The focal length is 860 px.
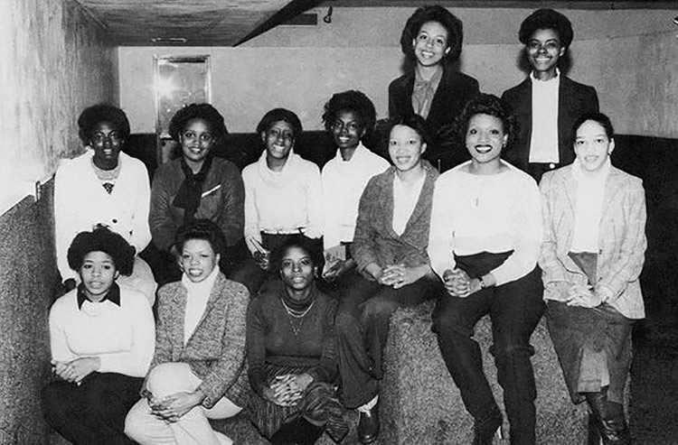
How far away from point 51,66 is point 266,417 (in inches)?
88.2

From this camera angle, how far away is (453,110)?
4613 millimetres

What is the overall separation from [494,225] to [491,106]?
0.56 metres

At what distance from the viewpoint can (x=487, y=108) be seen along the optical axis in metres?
4.00

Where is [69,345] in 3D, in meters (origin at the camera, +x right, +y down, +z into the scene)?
(-1.23, 0.56, 3.93)

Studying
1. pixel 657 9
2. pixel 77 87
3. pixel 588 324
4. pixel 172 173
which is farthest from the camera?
pixel 657 9

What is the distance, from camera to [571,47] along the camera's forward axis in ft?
32.3

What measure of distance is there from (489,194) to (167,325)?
1587 mm

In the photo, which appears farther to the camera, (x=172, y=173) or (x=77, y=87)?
(x=77, y=87)

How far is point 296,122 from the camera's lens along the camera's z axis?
485 cm

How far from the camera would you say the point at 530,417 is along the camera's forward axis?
3.62m

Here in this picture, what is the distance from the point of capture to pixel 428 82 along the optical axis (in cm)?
464

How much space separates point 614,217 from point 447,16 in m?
1.46

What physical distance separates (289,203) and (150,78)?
18.2 feet

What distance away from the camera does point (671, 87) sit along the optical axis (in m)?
8.05

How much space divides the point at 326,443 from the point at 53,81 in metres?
2.42

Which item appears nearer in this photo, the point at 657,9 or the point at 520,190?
the point at 520,190

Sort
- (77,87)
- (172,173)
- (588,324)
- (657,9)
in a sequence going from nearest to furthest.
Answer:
(588,324) < (172,173) < (77,87) < (657,9)

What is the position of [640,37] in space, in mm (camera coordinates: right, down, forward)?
(3156, -1940, 9023)

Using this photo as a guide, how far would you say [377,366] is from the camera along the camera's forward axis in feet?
13.1

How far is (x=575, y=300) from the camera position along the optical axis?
3.82 meters

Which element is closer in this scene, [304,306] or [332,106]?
[304,306]

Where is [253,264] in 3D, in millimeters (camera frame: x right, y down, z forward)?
(-454, 226, 4582)
